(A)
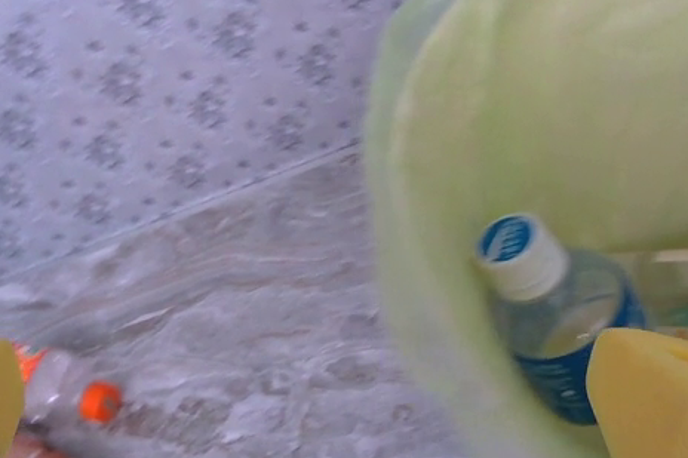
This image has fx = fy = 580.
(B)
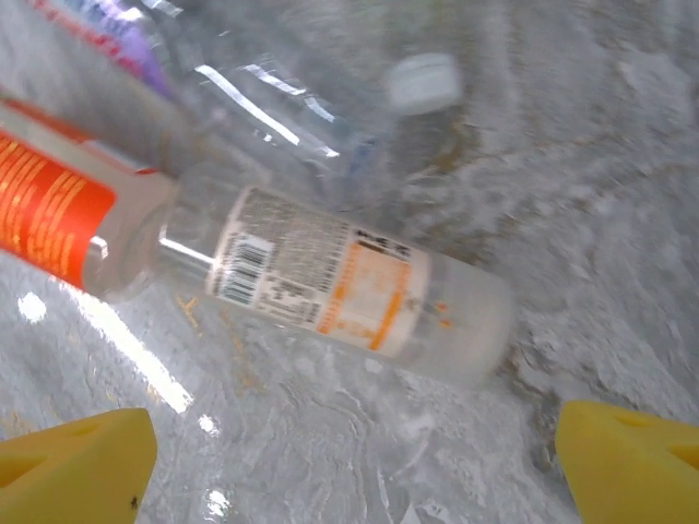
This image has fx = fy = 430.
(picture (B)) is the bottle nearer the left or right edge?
Left.
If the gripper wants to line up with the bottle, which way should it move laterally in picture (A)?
Right.
